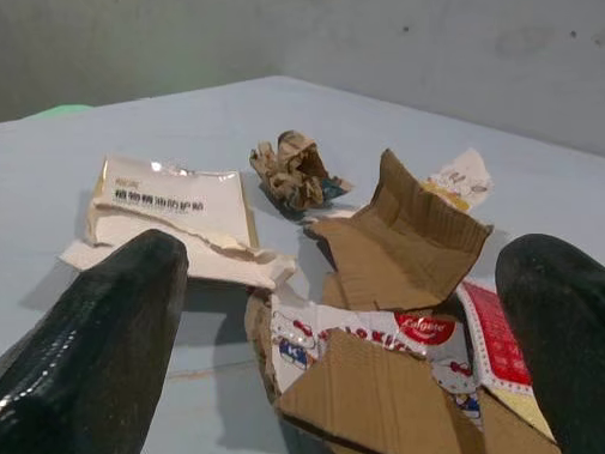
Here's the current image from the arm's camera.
When the spot at (485,310) and the spot at (357,22) are compared by distance to the camera, the closer is the spot at (485,310).
The camera is separated from the spot at (321,88) by 0.867 m.
The scene depth at the spot at (566,389) is 0.078 m.
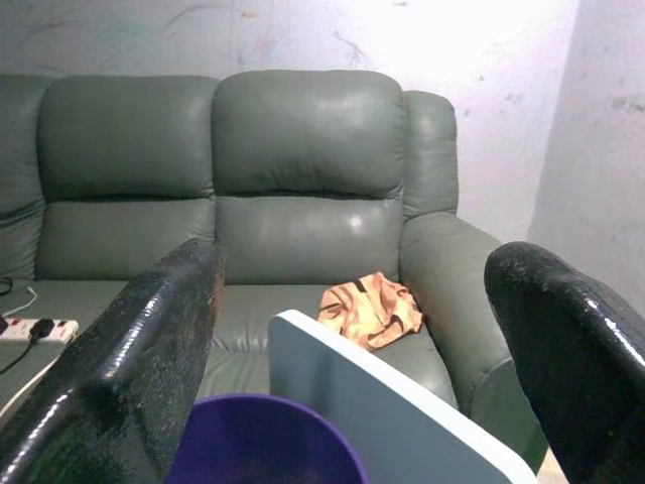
When the spot at (447,429) and the spot at (326,231) are compared by distance to the camera, the closer is the spot at (447,429).
The camera is separated from the spot at (17,295) by 1.021 m.
The scene depth at the spot at (21,262) is 1.134 m.
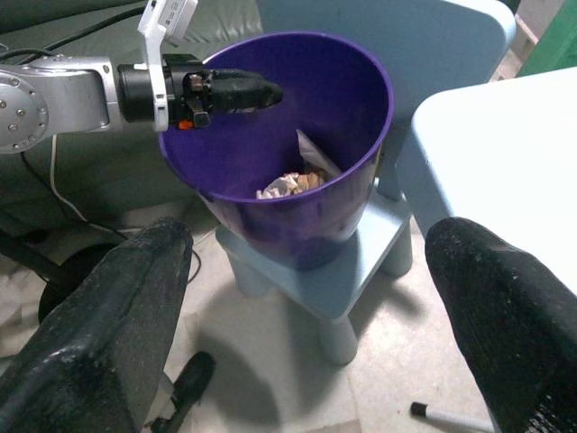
When the spot at (172,289) and the spot at (445,51) are compared by distance to the camera, the closer is the spot at (172,289).
The camera is separated from the spot at (418,23) by 0.437 m.
The scene depth at the spot at (234,251) is 0.689 m.
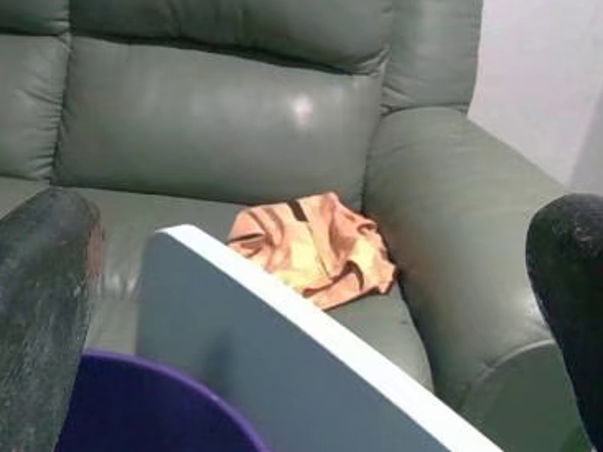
When the spot at (15,175) and the spot at (205,292) are compared by distance to the camera, the closer is the spot at (205,292).
The camera is separated from the spot at (444,357) by 0.750 m.
The scene depth at the spot at (416,175) is 0.960 m.
